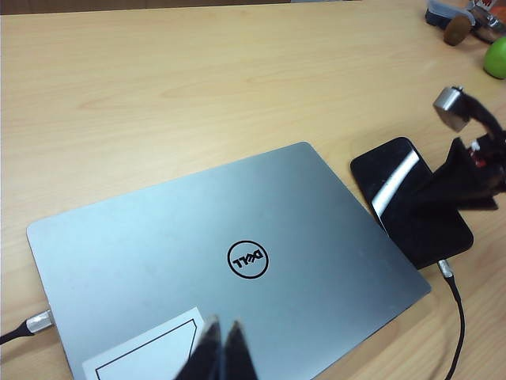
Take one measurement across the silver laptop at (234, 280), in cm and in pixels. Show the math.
True size ≈ 32.3 cm
Endpoints: (59, 333), (386, 236)
Size in pixels = √((386 - 59)² + (333 - 236)²) = 341 px
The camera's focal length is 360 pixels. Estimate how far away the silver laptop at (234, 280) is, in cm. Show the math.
Distance = focal length · true size / size in pixels = 360 · 32.3 / 341 = 34.1 cm
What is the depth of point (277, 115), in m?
0.523
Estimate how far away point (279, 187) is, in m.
0.408
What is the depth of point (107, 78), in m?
0.484
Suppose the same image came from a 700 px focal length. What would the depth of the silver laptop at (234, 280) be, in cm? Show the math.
Distance = focal length · true size / size in pixels = 700 · 32.3 / 341 = 66.3 cm
